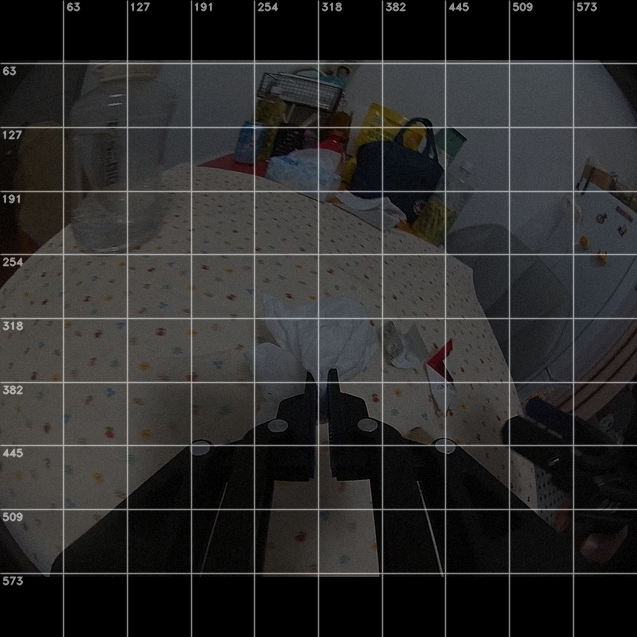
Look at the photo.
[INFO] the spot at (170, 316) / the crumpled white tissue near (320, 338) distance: 12.9 cm
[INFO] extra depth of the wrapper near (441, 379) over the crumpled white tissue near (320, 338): 9.6 cm
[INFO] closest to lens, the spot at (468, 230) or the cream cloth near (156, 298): the cream cloth near (156, 298)
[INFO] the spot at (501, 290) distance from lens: 59.3 cm
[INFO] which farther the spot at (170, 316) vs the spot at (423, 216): the spot at (423, 216)
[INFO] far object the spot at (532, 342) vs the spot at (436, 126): the spot at (436, 126)
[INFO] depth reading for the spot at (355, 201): 53.8 cm
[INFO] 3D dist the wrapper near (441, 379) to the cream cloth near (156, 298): 27.7 cm
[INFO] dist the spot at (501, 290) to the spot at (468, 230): 21.0 cm
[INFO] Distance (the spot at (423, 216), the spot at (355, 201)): 16.8 cm
